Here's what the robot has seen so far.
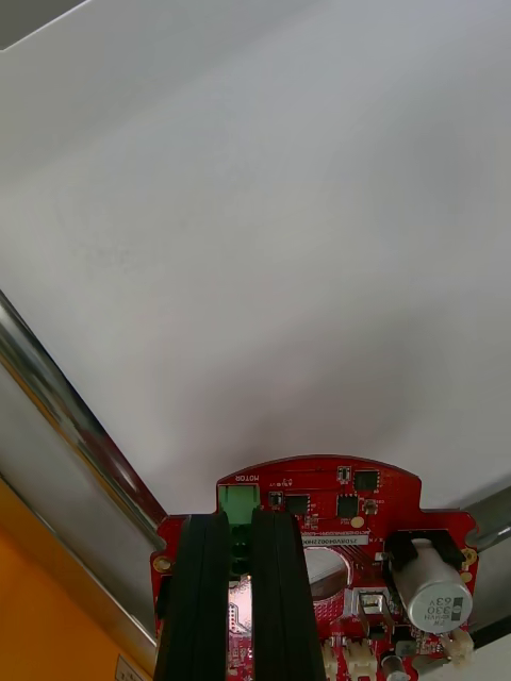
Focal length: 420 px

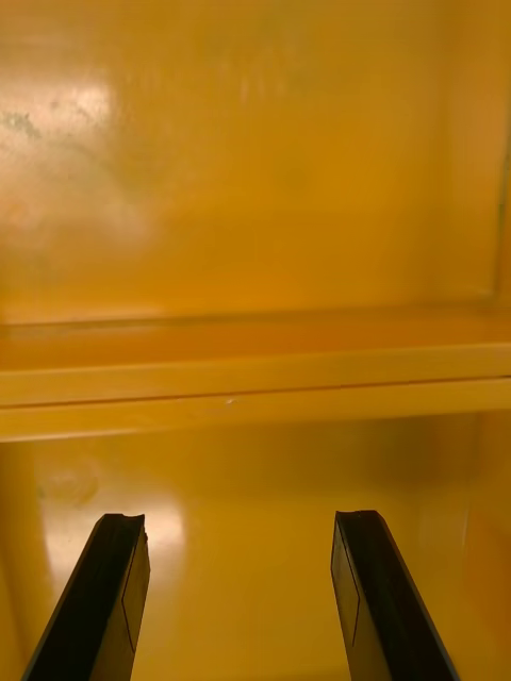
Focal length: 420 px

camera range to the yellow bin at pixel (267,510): 263 millimeters
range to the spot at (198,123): 207 millimeters
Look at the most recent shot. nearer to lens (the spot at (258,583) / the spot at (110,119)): the spot at (110,119)
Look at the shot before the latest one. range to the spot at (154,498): 155 millimeters
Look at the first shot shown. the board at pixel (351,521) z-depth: 119 millimeters
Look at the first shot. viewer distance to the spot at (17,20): 104 millimeters
